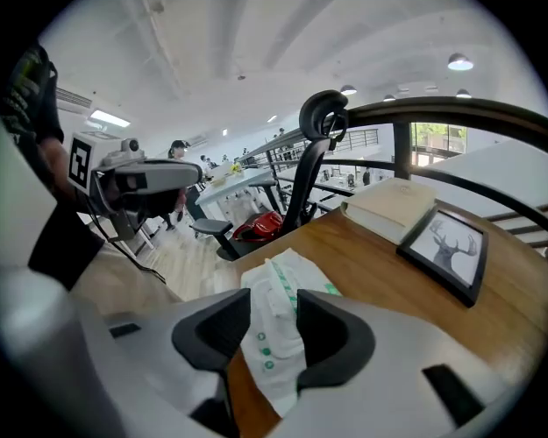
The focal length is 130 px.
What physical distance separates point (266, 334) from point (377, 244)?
229 millimetres

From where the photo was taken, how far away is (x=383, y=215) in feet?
0.642

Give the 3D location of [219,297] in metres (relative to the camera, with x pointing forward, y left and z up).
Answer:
(0.073, 0.035, -0.050)

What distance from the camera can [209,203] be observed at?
1157mm

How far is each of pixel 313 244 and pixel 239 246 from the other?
649 millimetres

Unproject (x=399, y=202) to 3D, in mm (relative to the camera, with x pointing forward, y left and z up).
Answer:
(207, -254, 35)

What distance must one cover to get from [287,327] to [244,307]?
2.67 inches

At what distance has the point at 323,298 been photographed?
8.3cm

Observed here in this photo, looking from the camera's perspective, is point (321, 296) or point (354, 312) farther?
point (321, 296)

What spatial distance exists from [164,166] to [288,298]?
212 millimetres

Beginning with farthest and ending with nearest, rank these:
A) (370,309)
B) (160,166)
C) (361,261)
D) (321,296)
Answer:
(361,261)
(160,166)
(321,296)
(370,309)

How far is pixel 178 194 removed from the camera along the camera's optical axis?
0.544ft

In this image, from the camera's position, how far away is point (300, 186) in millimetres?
349

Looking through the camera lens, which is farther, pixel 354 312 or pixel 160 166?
pixel 160 166

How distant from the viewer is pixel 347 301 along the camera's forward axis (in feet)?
0.242

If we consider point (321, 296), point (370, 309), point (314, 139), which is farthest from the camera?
point (314, 139)

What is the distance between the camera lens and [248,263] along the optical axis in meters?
0.272

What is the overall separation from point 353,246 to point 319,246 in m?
0.065

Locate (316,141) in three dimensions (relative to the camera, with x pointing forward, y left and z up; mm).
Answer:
(294, -103, 193)

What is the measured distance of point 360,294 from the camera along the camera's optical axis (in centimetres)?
14.5

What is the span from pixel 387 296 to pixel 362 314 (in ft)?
0.432

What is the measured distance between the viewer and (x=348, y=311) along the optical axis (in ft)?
0.203

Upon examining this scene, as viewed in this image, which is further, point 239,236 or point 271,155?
point 271,155
